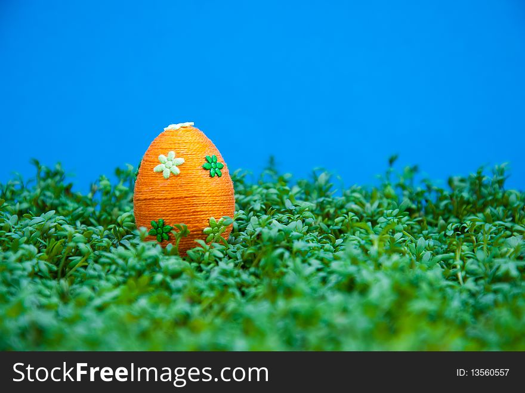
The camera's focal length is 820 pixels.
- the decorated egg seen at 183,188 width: 47 mm.
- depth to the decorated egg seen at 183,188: 382 mm.
